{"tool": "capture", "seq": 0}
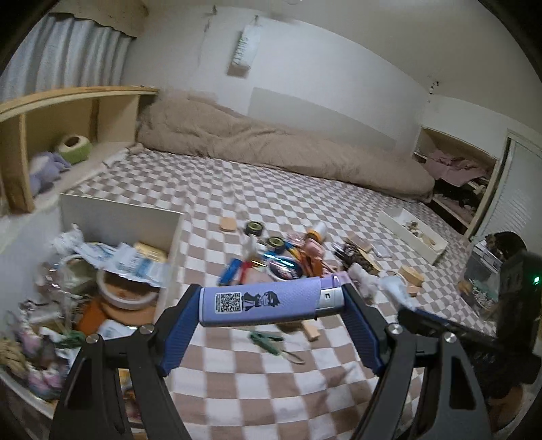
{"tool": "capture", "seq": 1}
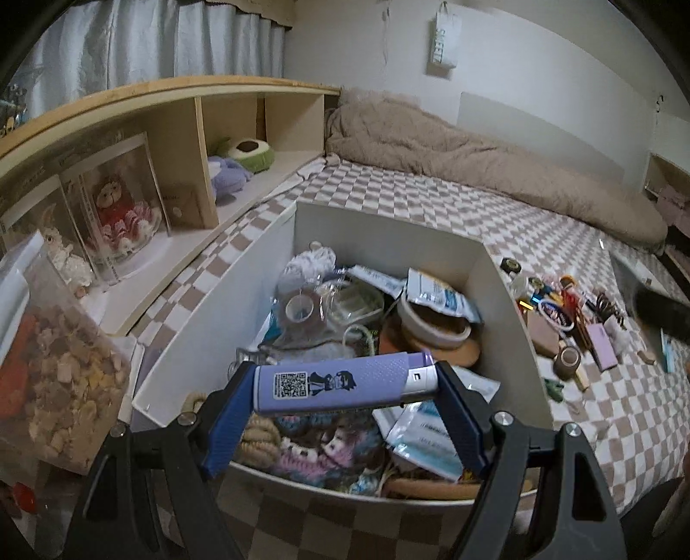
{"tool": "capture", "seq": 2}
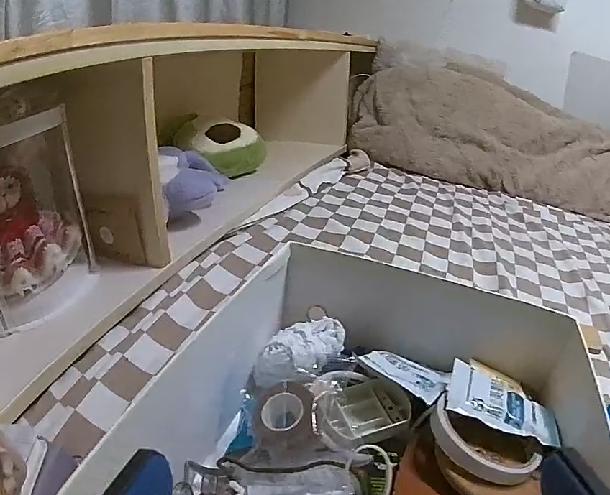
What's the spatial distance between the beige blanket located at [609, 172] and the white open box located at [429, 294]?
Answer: approximately 86.9 cm
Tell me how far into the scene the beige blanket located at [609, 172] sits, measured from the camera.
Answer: approximately 89.8 cm
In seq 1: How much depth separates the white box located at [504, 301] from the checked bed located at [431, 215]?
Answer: approximately 40.1 cm
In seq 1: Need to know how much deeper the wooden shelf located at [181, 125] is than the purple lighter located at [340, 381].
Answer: approximately 20.4 cm
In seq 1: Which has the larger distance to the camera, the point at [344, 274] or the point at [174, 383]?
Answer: the point at [344, 274]
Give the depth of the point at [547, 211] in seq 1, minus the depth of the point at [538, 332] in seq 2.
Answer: 49.4 cm
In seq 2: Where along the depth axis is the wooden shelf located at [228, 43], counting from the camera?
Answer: approximately 53.9 cm
